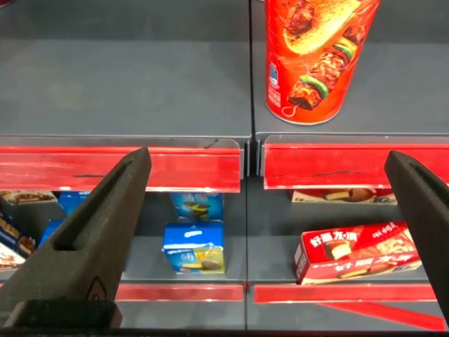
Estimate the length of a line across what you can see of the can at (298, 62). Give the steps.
Physical span ≈ 6.3 cm
Endpoints: (266, 62), (356, 62)
Span in pixels = 356 - 266 = 90 px
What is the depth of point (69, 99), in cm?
26.9
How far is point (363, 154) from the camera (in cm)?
23.8
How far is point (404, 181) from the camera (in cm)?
11.1
